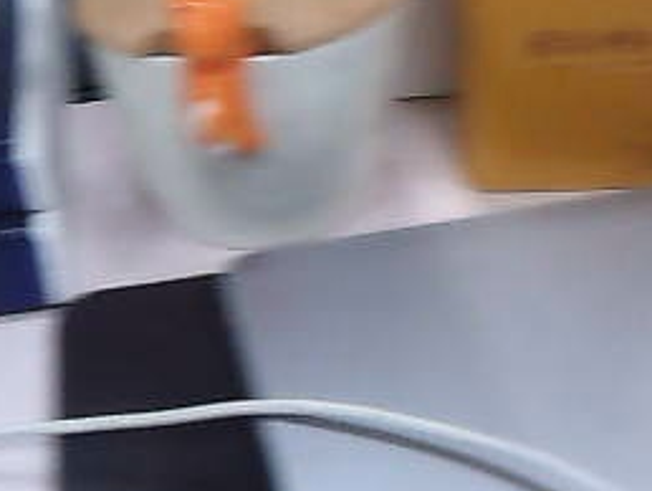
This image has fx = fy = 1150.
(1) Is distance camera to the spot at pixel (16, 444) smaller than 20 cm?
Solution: no
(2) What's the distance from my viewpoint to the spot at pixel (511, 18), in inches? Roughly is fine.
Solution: roughly 14 in
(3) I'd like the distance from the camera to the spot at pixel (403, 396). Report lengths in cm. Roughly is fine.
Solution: roughly 28 cm
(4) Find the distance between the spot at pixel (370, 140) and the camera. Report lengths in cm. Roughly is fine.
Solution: roughly 37 cm
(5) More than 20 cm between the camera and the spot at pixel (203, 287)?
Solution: yes
